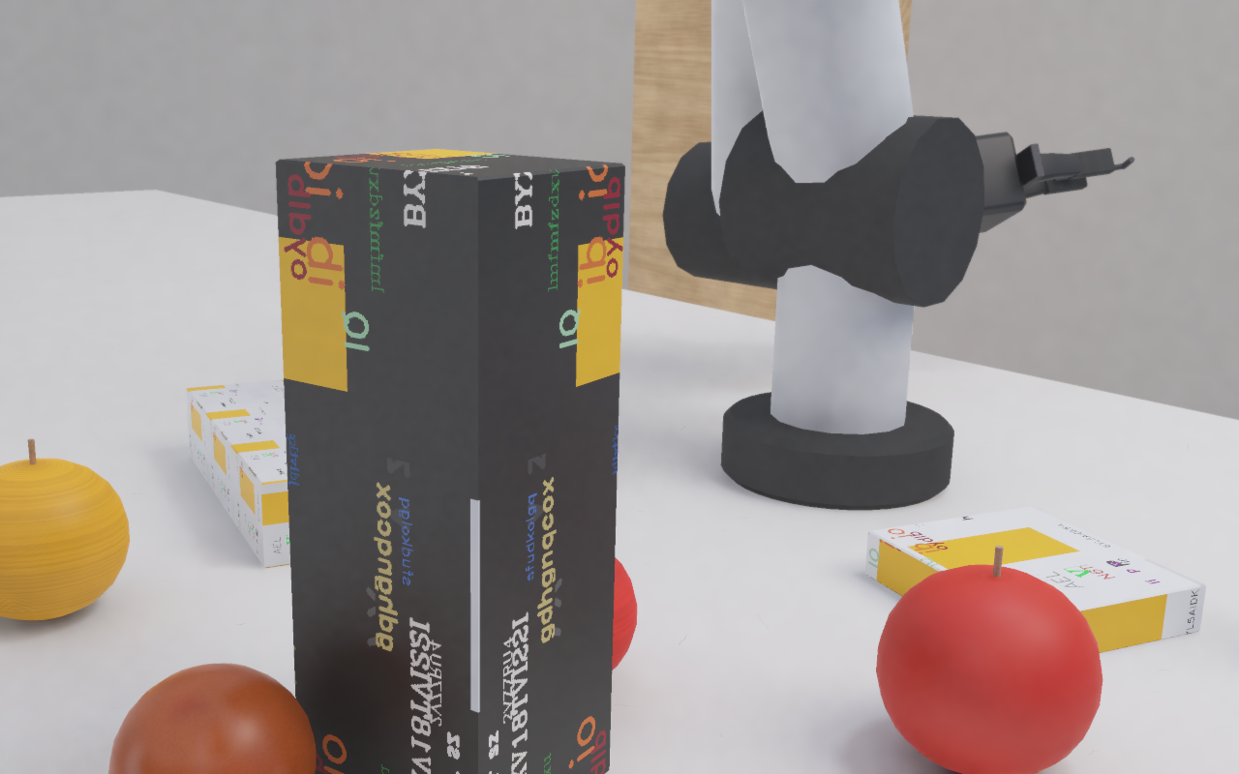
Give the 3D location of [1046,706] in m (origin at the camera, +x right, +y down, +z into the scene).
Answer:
(0.131, 0.098, 0.406)

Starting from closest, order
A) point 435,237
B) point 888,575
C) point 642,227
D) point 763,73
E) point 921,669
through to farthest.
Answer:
1. point 435,237
2. point 921,669
3. point 888,575
4. point 763,73
5. point 642,227

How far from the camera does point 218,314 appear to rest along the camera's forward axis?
1.155 m

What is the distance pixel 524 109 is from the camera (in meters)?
3.362

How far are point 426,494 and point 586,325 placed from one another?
2.65 inches

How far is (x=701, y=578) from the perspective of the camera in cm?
59.9

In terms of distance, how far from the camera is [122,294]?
1237 millimetres

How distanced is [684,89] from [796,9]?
5.386 feet

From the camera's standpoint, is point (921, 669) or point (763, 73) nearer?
point (921, 669)

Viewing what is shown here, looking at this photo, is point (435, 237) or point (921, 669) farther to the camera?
point (921, 669)

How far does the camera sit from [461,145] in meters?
3.454

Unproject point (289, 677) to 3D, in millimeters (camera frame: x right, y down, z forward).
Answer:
(-123, 109, 494)

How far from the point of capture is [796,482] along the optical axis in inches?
27.34

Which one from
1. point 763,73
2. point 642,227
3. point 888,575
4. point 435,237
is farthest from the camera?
point 642,227

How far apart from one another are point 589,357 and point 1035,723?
0.178 m

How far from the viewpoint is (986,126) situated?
293.6 cm

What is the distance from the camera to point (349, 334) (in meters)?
0.366

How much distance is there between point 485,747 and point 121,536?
0.236 meters

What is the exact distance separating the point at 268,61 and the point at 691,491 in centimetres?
322.1

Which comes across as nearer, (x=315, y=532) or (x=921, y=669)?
(x=315, y=532)

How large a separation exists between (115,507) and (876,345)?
1.257 feet

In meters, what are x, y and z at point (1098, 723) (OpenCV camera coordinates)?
(0.172, 0.121, 0.476)

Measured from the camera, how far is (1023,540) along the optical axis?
0.595 m
